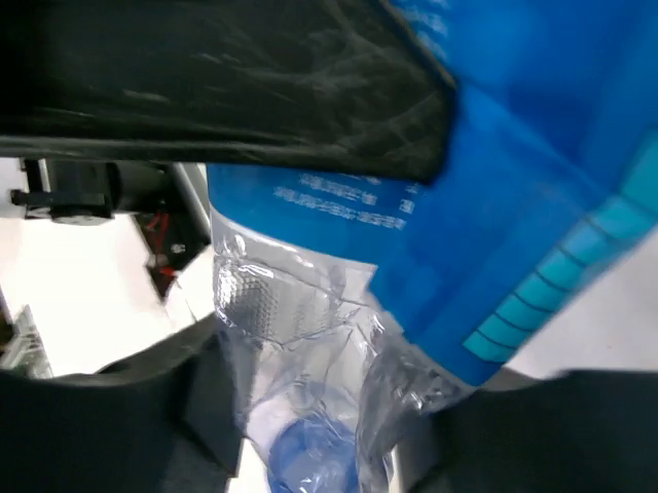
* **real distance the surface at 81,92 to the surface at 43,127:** 0.8 centimeters
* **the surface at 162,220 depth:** 47.8 centimeters
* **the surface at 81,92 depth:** 6.0 centimeters
